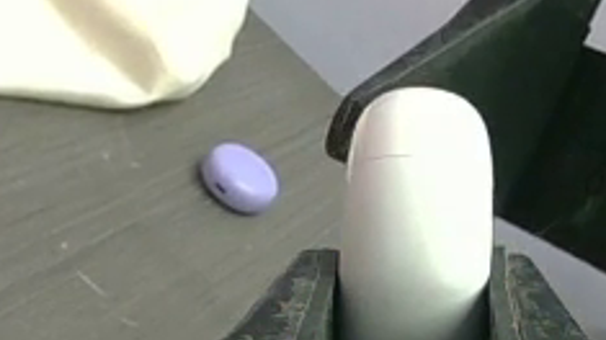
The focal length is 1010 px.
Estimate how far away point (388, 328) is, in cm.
12.6
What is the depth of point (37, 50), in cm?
56.2
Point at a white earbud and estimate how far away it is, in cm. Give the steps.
Position in the image: (419, 230)
Endpoints: (341, 257), (491, 257)
Apparent size = 491 - 341 = 150 px
Real size ≈ 1.9 cm
Depth = focal length * real size / apparent size = 1010 * 1.9 / 150 = 12.8 cm
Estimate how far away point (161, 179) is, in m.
0.586
